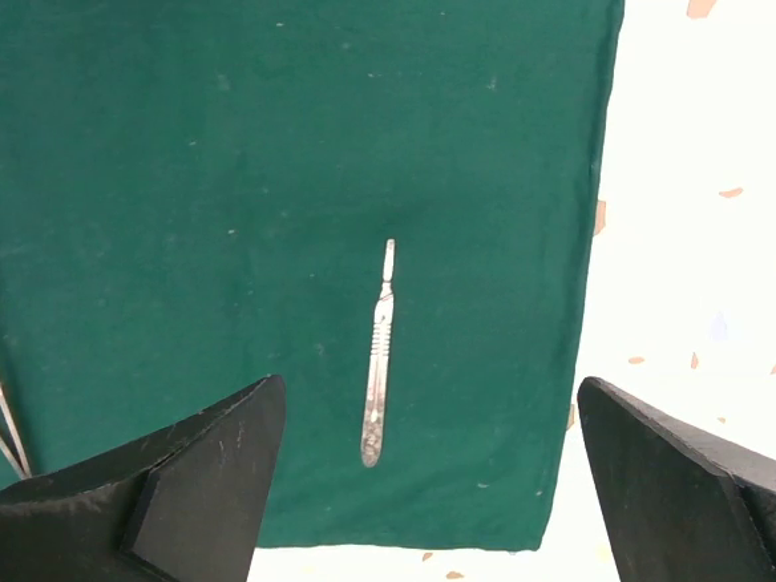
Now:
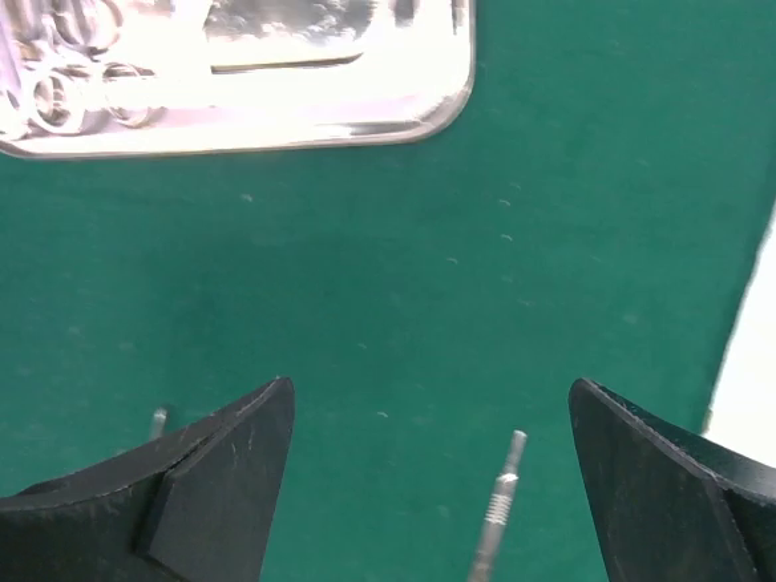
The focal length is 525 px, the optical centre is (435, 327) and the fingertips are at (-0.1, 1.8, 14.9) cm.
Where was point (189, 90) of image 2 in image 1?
out of view
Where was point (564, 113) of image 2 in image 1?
out of view
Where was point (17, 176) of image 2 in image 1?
out of view
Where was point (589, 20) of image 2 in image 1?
out of view
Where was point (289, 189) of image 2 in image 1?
out of view
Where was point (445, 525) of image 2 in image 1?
[324, 367]
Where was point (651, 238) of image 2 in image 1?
out of view
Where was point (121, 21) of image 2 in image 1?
out of view
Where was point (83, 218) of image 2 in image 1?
out of view
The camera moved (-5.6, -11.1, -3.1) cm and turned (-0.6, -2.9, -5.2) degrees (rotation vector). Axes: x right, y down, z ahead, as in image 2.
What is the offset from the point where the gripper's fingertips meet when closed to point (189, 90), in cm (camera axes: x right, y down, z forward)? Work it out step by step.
In image 1: out of view, so can't triangulate
Estimated depth ≈ 24.8 cm
Right of the camera ≈ -11.8 cm
Down from the camera ≈ -11.3 cm
From the fingertips = (right, down, depth) − fingertips = (-11.8, -11.3, 24.8) − (-0.1, 1.8, 14.9) = (-11.7, -13.1, 9.9) cm
Between the fingers? no
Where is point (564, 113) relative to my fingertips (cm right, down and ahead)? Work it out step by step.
In image 1: out of view, so can't triangulate
Estimated depth ≈ 25.2 cm
Right of the camera = (x − centre x) × depth / focal length = (564 − 435) × 25.2 / 525 = 6.2 cm
Down from the camera = (y − centre y) × depth / focal length = (113 − 327) × 25.2 / 525 = -10.3 cm
From the fingertips = (right, down, depth) − fingertips = (6.2, -10.3, 25.2) − (-0.1, 1.8, 14.9) = (6.3, -12.1, 10.3) cm
Between the fingers? no
